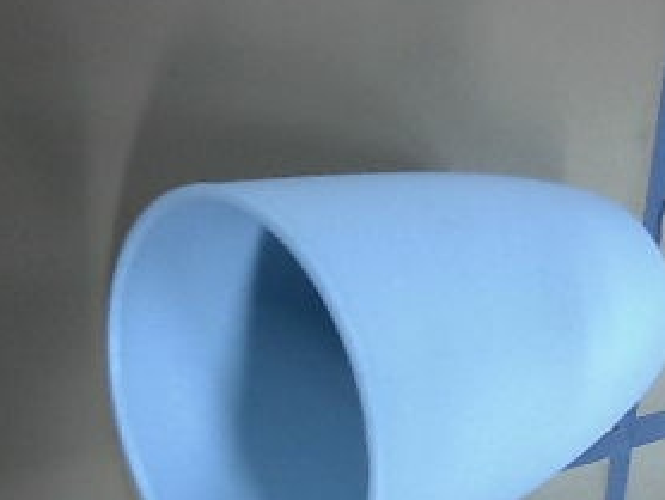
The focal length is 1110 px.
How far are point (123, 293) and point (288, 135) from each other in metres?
0.050

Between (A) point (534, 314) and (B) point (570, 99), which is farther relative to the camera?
(B) point (570, 99)

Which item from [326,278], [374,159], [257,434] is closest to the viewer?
[326,278]

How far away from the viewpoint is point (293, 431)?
23.1 cm

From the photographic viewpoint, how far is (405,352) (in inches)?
6.92

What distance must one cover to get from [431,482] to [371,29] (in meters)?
0.103

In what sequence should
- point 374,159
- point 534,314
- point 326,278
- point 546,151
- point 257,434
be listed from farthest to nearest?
point 546,151 > point 374,159 > point 257,434 > point 534,314 > point 326,278

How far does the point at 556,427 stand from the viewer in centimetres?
21.1

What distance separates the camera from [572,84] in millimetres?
286

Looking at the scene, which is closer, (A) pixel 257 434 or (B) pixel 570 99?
(A) pixel 257 434

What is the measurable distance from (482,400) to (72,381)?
7.6 centimetres

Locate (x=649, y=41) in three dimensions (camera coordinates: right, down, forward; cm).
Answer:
(8.8, -5.8, 30.5)

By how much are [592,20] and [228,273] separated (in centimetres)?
12.8

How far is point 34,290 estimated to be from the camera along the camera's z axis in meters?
0.200

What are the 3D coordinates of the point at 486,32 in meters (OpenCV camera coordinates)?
(0.036, -0.051, 0.261)

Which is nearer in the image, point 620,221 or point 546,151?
point 620,221

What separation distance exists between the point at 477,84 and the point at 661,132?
0.082m

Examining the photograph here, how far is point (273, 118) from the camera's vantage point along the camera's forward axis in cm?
22.6

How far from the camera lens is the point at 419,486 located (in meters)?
0.179

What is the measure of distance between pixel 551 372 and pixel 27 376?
0.316ft

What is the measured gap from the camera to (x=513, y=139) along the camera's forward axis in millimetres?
274

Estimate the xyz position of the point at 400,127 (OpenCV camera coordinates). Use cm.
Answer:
(1.5, -2.7, 24.9)

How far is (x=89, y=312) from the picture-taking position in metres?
0.208
